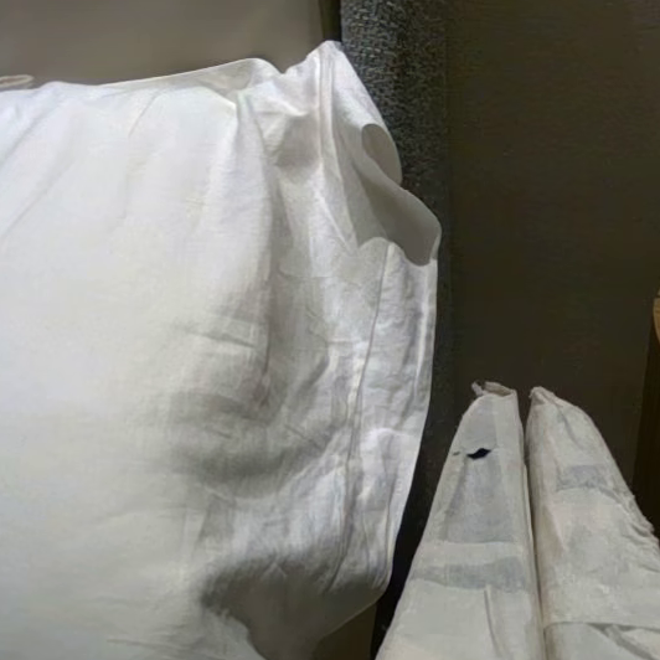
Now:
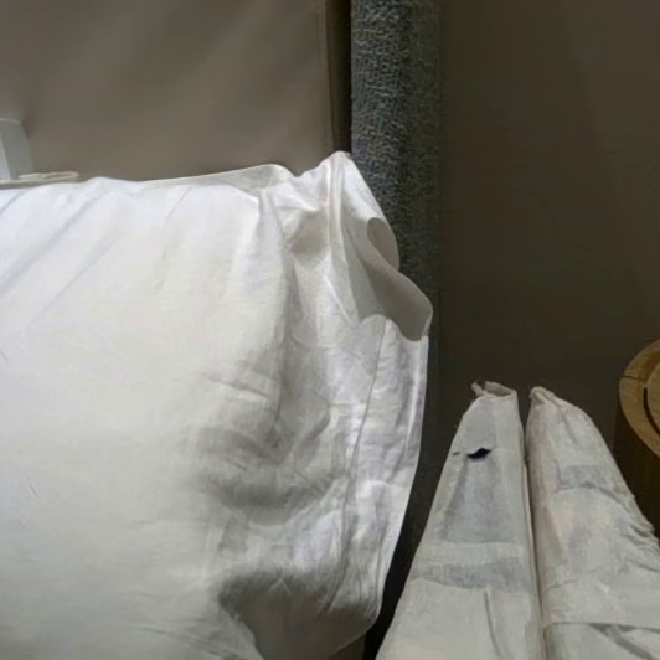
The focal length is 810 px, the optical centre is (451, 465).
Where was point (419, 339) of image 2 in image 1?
[427, 263]
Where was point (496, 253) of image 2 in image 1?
[513, 150]
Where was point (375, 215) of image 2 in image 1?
[371, 119]
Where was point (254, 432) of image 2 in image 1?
[238, 391]
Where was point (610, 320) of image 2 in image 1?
[640, 222]
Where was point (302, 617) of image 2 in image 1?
[302, 599]
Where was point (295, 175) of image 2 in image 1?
[280, 71]
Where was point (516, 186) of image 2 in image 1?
[534, 71]
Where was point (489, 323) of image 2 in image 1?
[505, 228]
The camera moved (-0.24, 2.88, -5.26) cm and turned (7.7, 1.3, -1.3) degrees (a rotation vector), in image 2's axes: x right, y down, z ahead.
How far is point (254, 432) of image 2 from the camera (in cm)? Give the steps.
In image 1: (238, 391)
Lens distortion: small
Corrected for the turn = (238, 391) rotated by (-7.7, -1.3, 1.3) degrees = (220, 495)
Disparity in y = 495 - 432 = 63 px
Pixels from centre = 495 - 465 = 30 px
Depth = (focal length * move down - pixels from centre * move ahead) / disparity = (810 * 2.88 - 30 * (-5.26)) / 63 = (2332.8 - (-157.8)) / 63 = 2490.6 / 63 = 39.5 cm
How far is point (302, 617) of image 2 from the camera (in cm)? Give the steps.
In image 1: (302, 599)
Lens distortion: small
Corrected for the turn = (302, 599) rotated by (-7.7, -1.3, 1.3) degrees = (273, 711)
Disparity in y = 711 - 617 = 94 px
Pixels from centre = 711 - 465 = 246 px
Depth = (focal length * move down - pixels from centre * move ahead) / disparity = (810 * 2.88 - 246 * (-5.26)) / 94 = (2332.8 - (-1293.96)) / 94 = 3626.76 / 94 = 38.6 cm
